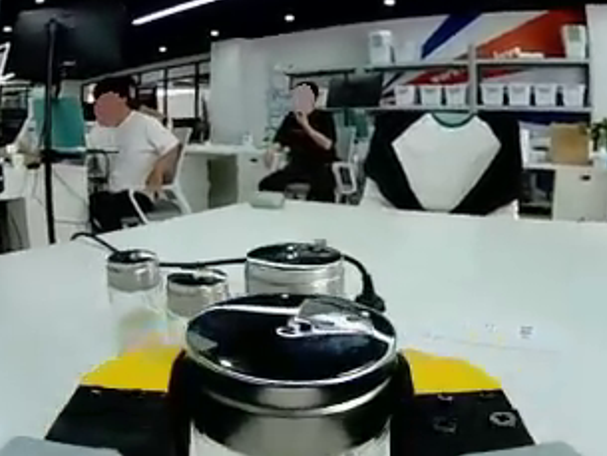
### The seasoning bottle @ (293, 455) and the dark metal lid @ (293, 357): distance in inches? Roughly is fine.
1 in.

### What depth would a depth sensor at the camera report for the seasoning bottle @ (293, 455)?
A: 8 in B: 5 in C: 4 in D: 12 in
C

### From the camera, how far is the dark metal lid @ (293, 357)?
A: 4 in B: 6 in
A

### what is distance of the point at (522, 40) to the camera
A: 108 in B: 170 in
B

